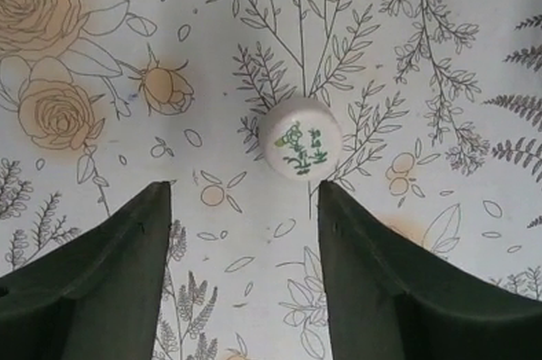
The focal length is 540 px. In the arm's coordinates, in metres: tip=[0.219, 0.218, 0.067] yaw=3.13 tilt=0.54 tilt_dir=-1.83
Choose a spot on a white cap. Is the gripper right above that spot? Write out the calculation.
White cap: at (300, 135)
Where the gripper would land: (223, 125)
Offset right in the picture ≈ 0.027 m
Offset up in the picture ≈ -0.002 m
Picture right, in the arm's axes = (cos(yaw), sin(yaw)) = (cos(3.13), sin(3.13)) = (-1.000, 0.012)
Picture up, in the arm's axes = (-sin(yaw), cos(yaw)) = (-0.012, -1.000)
Move = offset right × picture right + offset up × picture up = 0.027 × (-1.000, 0.012) + (-0.002) × (-0.012, -1.000) = (-0.027, 0.002) m
Target = tip + move = (0.219, 0.218) + (-0.027, 0.002) = (0.192, 0.220) m
Length of the move = √((-0.027)² + 0.002²) = 0.027 m
Lined up (within 0.02 m)? 0.027 ≥ 0.02, so no
